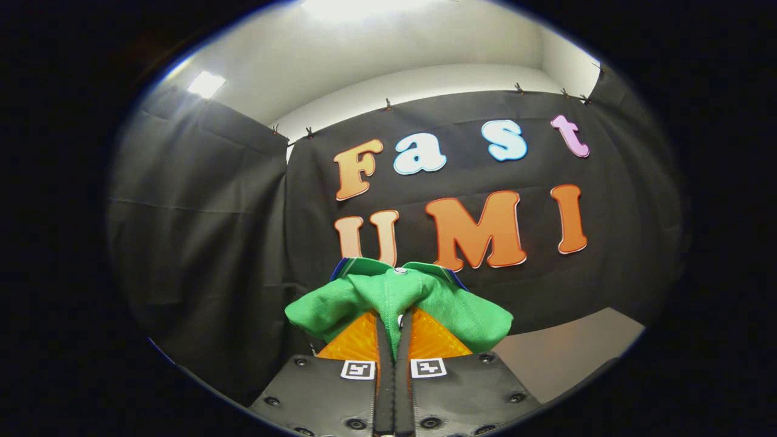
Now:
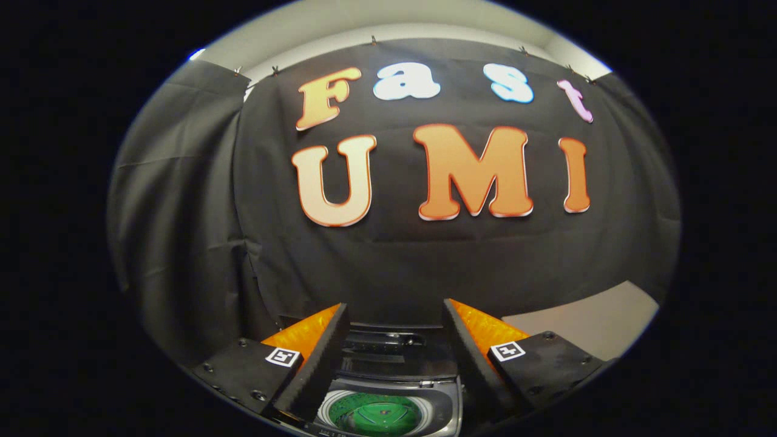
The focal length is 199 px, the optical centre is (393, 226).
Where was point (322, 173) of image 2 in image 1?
[359, 238]
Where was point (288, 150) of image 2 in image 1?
[330, 214]
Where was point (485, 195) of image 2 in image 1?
[483, 252]
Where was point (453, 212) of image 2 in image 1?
[458, 267]
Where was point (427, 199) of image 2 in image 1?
[437, 259]
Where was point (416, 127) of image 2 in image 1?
[427, 202]
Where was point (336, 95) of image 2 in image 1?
[365, 169]
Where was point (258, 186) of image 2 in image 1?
[307, 242]
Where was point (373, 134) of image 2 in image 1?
[395, 208]
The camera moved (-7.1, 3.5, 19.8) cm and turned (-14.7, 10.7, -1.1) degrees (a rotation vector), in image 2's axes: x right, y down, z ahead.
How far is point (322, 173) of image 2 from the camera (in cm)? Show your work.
In image 1: (359, 238)
Lens distortion: too large to triangulate
Estimated depth ≈ 62.5 cm
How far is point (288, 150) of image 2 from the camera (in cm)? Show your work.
In image 1: (330, 214)
Lens distortion: too large to triangulate
Estimated depth ≈ 64.1 cm
